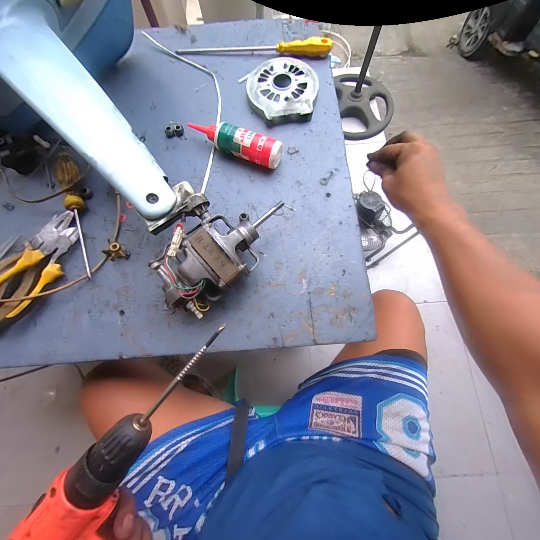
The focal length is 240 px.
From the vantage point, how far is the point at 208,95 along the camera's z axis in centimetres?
44.1

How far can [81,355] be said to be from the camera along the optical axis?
0.34 metres

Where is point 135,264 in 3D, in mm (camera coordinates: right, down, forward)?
(-206, -9, 367)

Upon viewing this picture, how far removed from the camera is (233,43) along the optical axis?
48.0cm

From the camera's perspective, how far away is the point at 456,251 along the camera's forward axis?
277mm

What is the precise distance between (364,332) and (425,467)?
0.850 ft

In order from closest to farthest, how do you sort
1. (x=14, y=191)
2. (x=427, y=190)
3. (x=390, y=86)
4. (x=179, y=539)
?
(x=427, y=190), (x=179, y=539), (x=14, y=191), (x=390, y=86)

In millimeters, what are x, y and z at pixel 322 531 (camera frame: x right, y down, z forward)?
(52, 261, 237)

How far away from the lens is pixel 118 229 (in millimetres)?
379

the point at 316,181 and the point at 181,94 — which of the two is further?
the point at 181,94

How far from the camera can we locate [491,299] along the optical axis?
0.814ft

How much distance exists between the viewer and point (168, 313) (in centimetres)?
34.6

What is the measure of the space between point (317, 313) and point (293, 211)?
164 millimetres

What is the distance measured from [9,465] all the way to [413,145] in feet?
5.40

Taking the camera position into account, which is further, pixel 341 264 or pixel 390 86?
pixel 390 86

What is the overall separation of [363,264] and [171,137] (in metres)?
0.39

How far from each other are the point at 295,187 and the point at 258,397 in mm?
814

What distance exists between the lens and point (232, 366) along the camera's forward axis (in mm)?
901

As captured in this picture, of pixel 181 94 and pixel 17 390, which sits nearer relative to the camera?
pixel 181 94

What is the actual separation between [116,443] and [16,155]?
1.569 ft

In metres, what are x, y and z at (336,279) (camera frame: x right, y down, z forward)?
(0.098, 0.014, 0.354)

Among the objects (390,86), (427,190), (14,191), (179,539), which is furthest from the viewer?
(390,86)

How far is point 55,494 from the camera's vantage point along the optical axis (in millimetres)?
214
